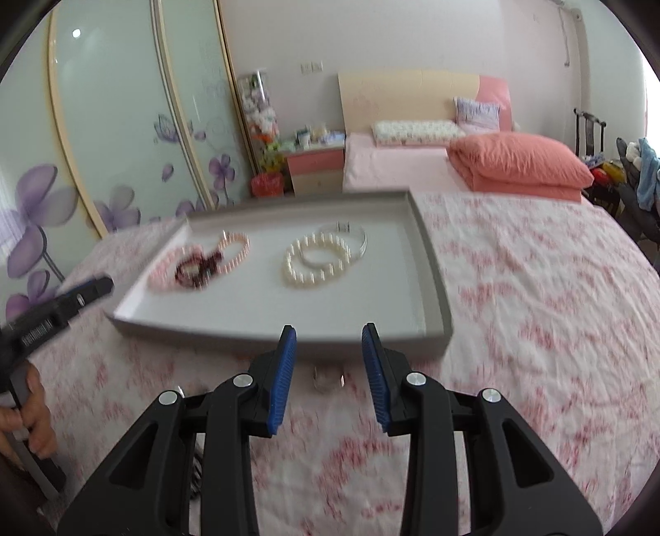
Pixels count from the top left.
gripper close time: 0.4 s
### Pick the nearer of the point at column 299, row 184 and the grey tray located at column 428, row 264.
grey tray located at column 428, row 264

### Which one is deeper in the image, the point at column 451, row 372 or the point at column 387, row 450?
point at column 451, row 372

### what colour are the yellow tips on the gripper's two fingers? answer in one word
blue

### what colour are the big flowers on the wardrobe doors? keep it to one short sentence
the flowers are purple.

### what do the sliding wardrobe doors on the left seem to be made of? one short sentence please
they seem to be made of glossy glass panels.

### I want to know how far the point at column 406, row 79 is from the camera. I need it in centimetres. No need to be exact.
154

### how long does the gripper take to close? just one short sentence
the gripper close time is 0.4 s.

